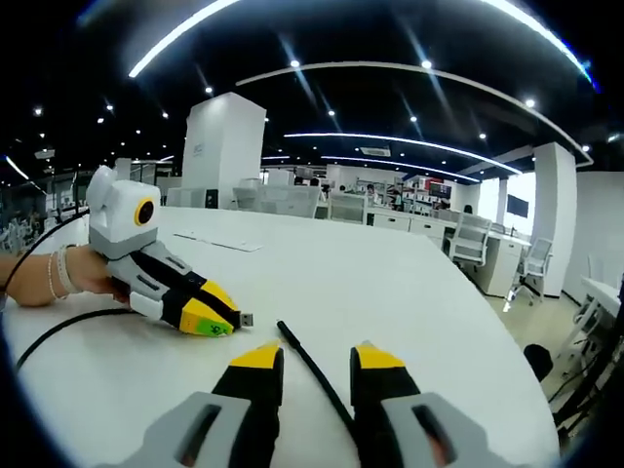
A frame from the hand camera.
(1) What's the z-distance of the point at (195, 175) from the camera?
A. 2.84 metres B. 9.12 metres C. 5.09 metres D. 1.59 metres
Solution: A.
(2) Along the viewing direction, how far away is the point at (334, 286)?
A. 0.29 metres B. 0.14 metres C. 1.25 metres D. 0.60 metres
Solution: A.
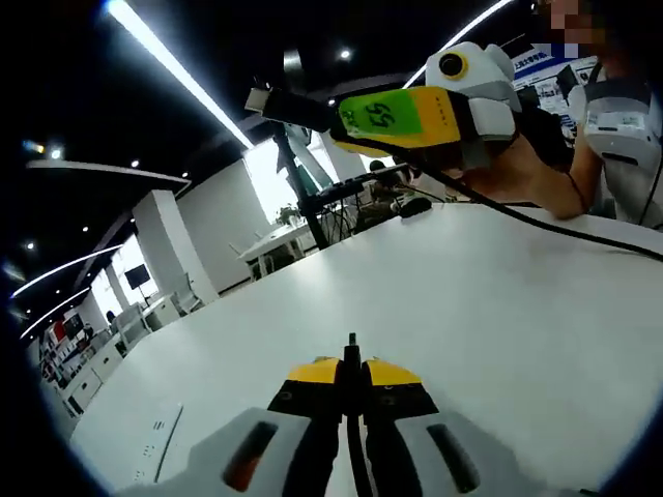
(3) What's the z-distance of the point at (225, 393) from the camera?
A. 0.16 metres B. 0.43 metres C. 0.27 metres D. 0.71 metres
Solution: A.
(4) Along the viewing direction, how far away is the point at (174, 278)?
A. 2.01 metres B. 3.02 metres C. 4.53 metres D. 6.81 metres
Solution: B.
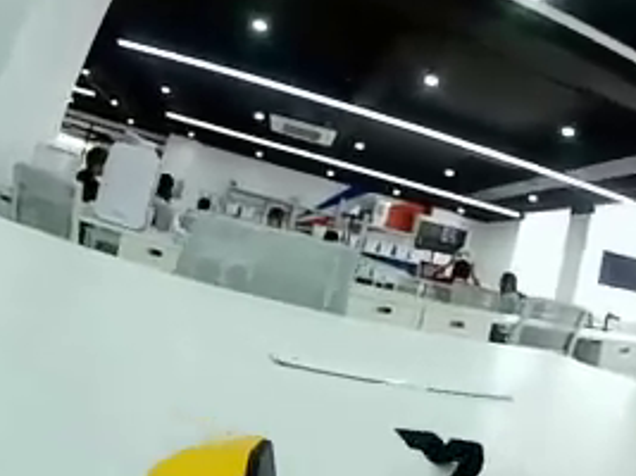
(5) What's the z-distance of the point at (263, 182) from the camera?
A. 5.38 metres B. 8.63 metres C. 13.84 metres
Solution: A.
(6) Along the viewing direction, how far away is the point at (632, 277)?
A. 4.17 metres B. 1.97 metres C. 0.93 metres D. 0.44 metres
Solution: A.
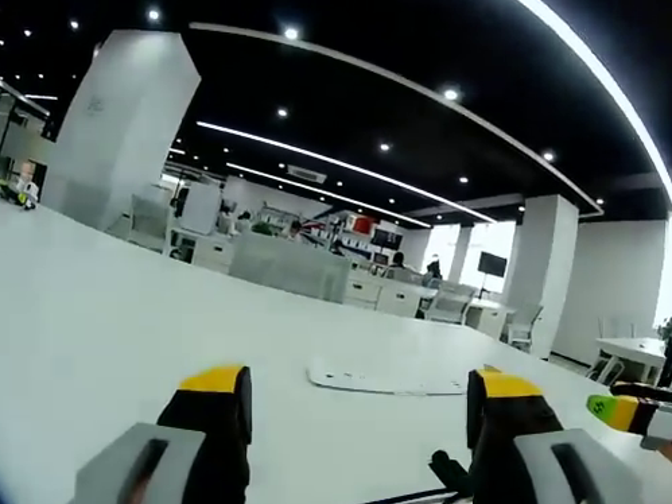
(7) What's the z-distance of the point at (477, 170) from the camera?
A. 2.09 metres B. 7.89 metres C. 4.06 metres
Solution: C.
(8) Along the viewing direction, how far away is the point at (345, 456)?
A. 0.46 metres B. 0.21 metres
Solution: B.
